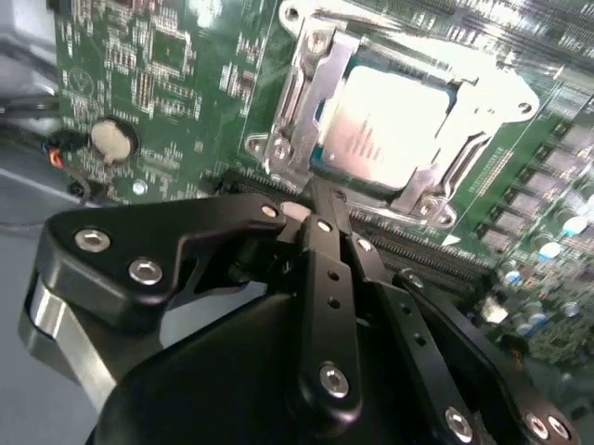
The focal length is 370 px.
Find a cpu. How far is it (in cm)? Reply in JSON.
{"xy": [394, 125], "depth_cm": 14.4}
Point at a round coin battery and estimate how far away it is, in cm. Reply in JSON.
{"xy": [113, 139], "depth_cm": 17.5}
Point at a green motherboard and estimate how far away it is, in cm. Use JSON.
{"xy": [148, 82], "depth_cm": 16.3}
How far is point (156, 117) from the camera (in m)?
0.17
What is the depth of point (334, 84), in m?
0.14
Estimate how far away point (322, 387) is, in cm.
6.1
